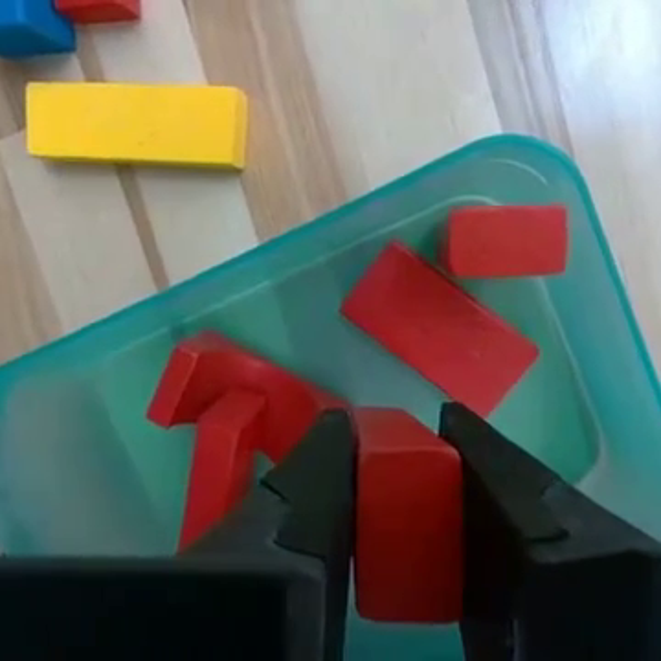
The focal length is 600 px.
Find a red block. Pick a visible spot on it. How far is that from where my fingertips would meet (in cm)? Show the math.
Where the fingertips would meet: pixel (383, 435), depth ~ 10.9 cm
Red block: pixel (406, 515), depth ~ 7.9 cm
Ahead = object depth - fingertip depth = 7.9 - 10.9 = -3.0 cm
Right of the fingertips ~ 0.0 cm
Down from the fingertips ~ 0.6 cm
Distance = sqrt(ahead**2 + right**2 + down**2) = sqrt((-3.0)**2 + 0.0**2 + 0.6**2) = 3.1 cm
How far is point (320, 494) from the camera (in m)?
0.073
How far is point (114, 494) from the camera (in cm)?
23.0
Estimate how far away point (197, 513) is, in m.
0.188
